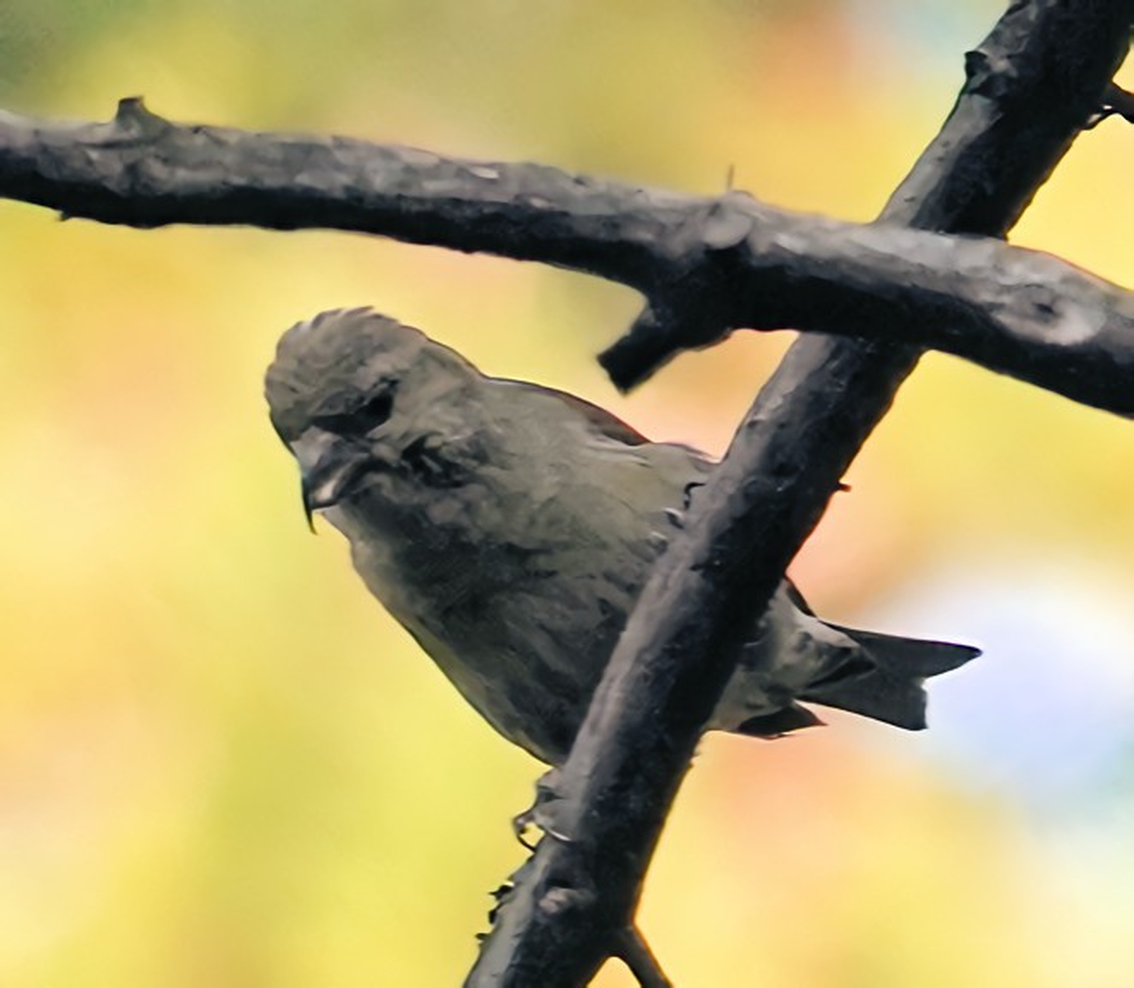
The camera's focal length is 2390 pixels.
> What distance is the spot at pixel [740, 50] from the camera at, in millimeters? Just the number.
533
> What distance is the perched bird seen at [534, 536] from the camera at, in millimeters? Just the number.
437
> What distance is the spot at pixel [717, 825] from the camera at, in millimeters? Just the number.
518
